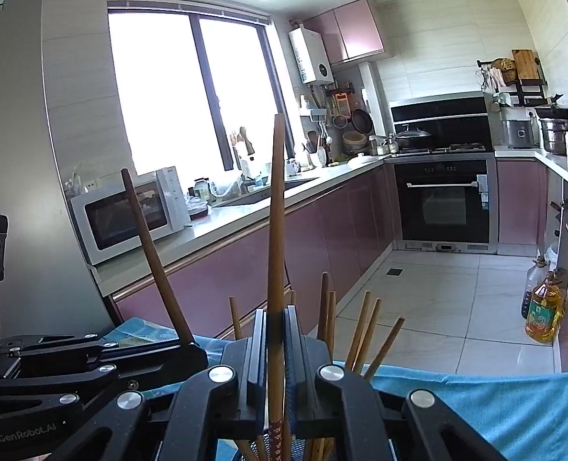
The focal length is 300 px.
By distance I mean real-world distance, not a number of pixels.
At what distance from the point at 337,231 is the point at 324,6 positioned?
2131 mm

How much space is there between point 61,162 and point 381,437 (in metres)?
1.410

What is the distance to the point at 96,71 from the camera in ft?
3.570

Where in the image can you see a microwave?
(127, 216)

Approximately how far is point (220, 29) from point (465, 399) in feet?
8.110

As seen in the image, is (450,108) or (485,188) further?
(450,108)

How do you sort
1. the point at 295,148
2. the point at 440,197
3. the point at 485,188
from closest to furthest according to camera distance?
the point at 485,188 < the point at 440,197 < the point at 295,148

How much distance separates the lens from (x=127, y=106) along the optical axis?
1.321 metres

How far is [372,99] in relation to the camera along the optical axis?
253.0 centimetres

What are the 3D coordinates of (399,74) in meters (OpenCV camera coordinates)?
(1.093, -1.474, 2.340)

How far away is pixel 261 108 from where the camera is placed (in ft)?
7.299

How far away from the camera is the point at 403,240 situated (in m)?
2.359

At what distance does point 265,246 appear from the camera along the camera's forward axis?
1205mm

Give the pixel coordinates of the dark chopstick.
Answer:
(148, 240)

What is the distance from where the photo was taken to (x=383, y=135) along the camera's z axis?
101.30 inches

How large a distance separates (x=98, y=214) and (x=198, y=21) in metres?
1.664

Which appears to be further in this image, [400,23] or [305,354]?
[400,23]

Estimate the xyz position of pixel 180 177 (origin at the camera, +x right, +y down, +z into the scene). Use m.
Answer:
(-0.602, -0.315, 1.632)

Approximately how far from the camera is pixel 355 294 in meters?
1.895
